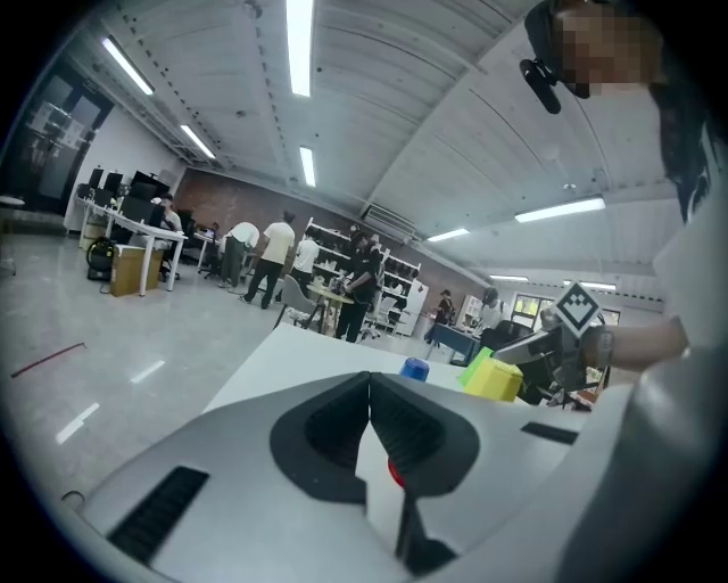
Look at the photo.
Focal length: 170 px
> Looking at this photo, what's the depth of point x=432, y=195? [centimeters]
About 281.1cm
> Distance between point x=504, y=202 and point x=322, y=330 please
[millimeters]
About 3255mm
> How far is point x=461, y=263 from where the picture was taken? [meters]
About 4.703m
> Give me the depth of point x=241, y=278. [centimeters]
About 362.7cm
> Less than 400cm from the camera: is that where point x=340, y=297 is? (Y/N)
Y
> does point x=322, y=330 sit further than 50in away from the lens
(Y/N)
Y
